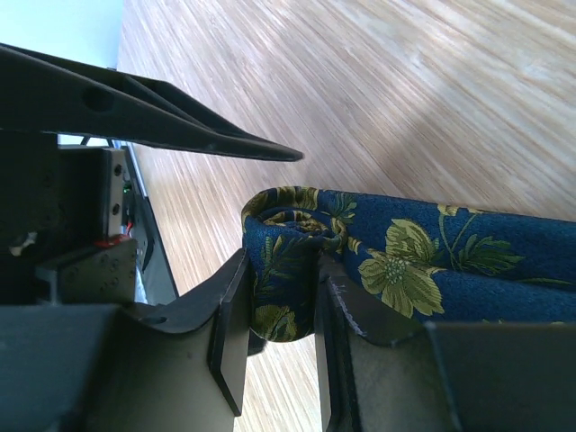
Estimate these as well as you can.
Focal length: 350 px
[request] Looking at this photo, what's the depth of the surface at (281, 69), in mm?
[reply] 203 millimeters
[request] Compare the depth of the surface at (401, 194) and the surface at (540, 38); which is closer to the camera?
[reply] The surface at (540, 38)
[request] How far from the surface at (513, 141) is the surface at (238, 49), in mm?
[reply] 196 millimeters
